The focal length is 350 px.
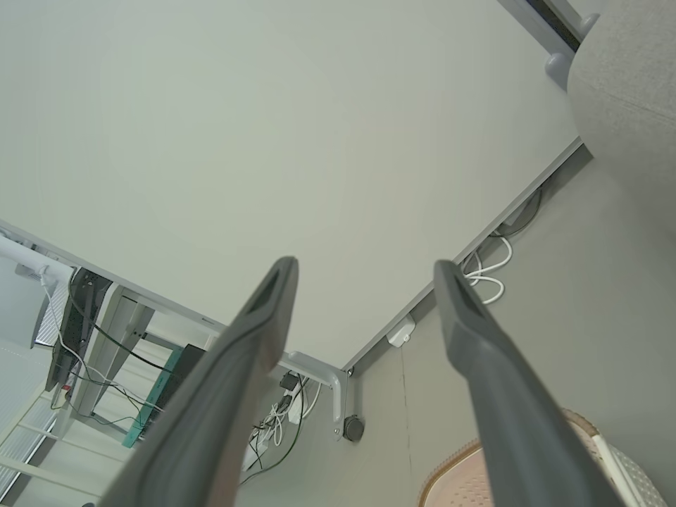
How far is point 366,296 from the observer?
91.5cm

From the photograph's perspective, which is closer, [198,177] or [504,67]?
[504,67]

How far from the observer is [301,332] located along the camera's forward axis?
1000 mm

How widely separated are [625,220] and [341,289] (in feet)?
2.060

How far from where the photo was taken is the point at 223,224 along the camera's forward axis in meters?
0.813

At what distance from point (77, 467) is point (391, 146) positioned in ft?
9.344

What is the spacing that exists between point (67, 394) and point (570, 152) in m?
1.934

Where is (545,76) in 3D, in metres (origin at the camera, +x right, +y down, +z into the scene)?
(0.385, -0.331, 0.600)

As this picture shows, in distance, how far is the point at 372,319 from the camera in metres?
0.958

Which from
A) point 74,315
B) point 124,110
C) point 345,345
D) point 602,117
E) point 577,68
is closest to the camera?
point 602,117

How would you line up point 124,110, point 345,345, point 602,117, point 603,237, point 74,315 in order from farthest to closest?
point 74,315 → point 345,345 → point 124,110 → point 603,237 → point 602,117

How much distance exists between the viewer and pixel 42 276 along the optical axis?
1.233 metres

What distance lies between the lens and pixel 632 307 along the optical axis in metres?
0.488

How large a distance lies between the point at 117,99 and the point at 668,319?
99.2cm

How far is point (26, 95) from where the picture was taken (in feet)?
2.209

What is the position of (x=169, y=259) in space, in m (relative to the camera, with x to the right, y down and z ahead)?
(-0.411, 0.015, 0.876)

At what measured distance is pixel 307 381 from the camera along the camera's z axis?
57.06 inches

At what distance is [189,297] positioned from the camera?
3.092 ft

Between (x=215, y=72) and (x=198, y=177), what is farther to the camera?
(x=198, y=177)

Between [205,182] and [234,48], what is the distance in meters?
0.272

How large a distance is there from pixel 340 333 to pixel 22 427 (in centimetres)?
256.9

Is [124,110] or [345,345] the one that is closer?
[124,110]

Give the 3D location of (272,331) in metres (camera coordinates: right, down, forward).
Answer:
(-0.015, 0.019, 0.084)
